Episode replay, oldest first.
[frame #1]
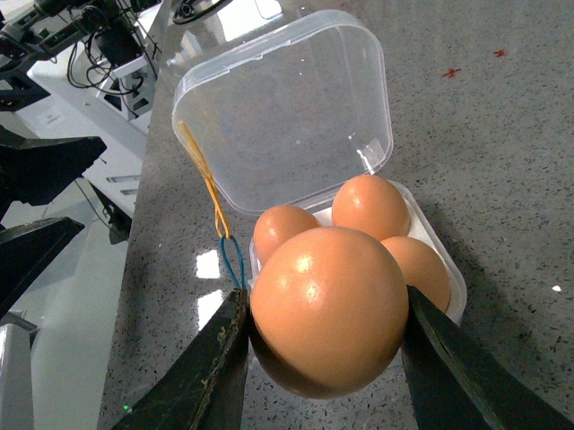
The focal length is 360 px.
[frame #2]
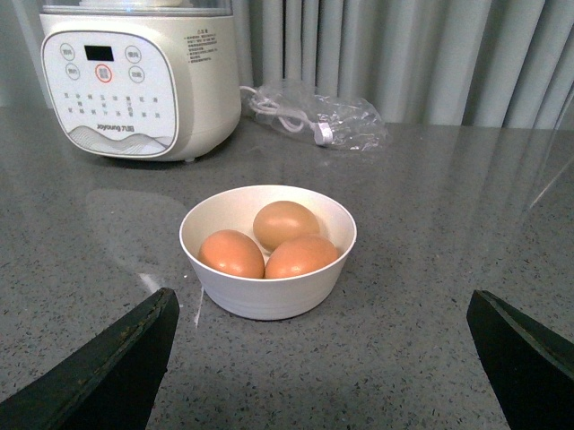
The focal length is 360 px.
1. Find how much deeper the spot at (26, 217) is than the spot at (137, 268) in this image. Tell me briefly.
by 64 mm
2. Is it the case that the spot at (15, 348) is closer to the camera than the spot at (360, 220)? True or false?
True
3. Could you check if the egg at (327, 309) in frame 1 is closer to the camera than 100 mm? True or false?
True
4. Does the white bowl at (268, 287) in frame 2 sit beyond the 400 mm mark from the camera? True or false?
False
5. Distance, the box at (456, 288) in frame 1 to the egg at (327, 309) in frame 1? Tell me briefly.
It comes to 103 mm.
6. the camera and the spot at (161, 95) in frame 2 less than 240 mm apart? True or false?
False
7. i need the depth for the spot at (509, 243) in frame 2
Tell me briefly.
About 315 mm from the camera.
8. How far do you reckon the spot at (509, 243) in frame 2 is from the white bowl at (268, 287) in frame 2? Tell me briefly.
Best guess: 240 mm.
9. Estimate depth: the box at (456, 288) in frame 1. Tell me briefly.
The depth is 157 mm.
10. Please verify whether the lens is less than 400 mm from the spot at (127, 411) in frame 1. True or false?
True
